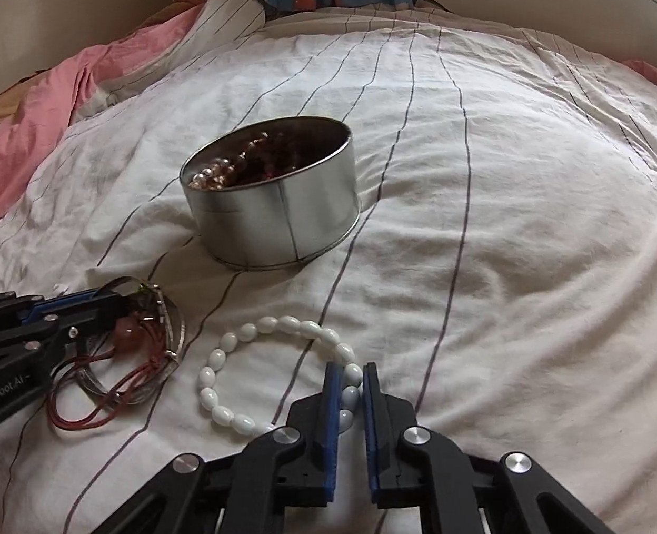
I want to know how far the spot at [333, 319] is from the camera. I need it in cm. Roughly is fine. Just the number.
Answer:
14
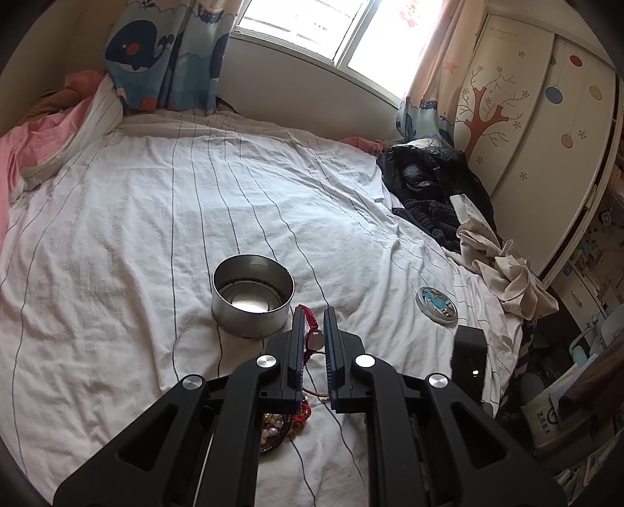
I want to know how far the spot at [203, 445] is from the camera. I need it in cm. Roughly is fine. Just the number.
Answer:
5
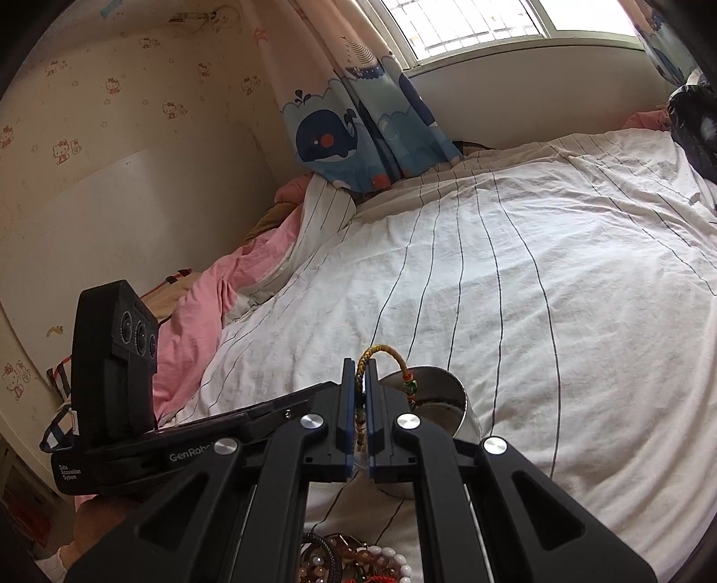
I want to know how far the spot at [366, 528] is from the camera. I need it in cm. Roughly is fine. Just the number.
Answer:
15
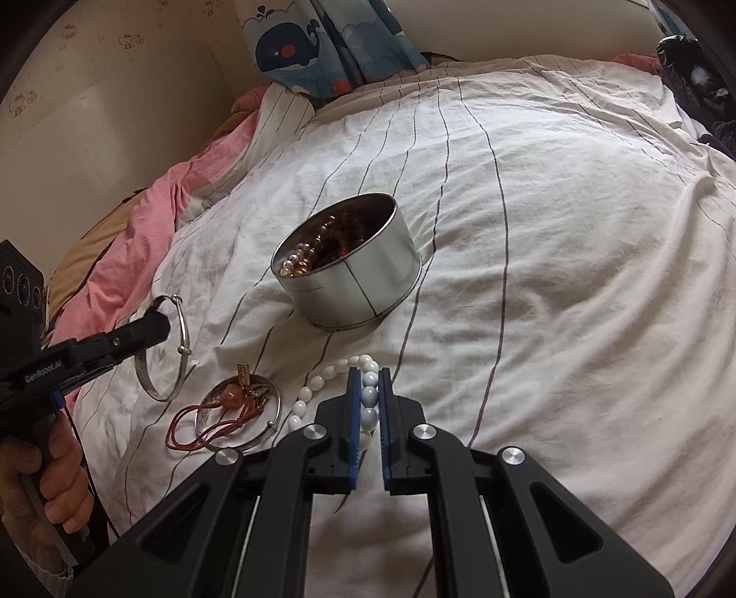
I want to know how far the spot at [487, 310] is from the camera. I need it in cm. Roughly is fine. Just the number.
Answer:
15
